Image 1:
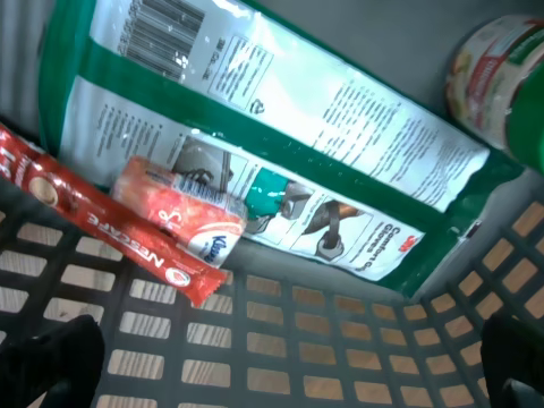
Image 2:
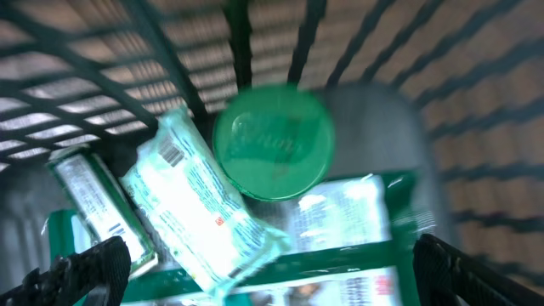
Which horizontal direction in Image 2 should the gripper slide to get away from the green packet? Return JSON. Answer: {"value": "right"}
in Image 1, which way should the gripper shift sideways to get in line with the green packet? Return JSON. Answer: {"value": "left"}
